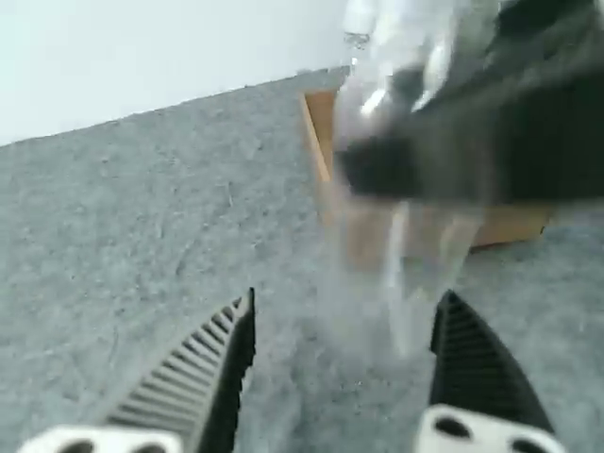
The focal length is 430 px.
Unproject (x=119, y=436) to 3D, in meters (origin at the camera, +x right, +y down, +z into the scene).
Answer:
(-0.030, 0.034, 0.071)

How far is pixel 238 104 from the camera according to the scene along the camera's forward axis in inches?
20.60

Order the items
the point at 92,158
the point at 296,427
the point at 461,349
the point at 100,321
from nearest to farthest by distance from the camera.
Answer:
the point at 461,349 → the point at 296,427 → the point at 100,321 → the point at 92,158

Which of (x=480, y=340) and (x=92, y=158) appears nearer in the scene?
(x=480, y=340)

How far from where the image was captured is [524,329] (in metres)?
0.282

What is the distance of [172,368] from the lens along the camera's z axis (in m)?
0.090

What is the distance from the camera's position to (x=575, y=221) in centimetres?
34.3

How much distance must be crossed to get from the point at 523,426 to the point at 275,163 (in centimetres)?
37.7

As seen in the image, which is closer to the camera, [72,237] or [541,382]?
[541,382]

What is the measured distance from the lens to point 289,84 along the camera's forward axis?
0.551m

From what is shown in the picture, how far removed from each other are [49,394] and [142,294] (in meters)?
0.085

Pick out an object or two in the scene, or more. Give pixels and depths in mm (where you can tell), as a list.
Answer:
- pale wall [142, 57]: 498 mm
- box [316, 123]
- held bottle [396, 274]

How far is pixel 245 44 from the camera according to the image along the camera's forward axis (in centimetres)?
53.1

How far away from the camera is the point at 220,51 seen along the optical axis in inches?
20.72

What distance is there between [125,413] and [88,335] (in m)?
0.255

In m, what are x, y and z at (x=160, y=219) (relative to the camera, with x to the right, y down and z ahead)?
(-0.125, -0.008, 0.383)

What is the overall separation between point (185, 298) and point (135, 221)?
10.8cm

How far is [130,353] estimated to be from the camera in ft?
0.946
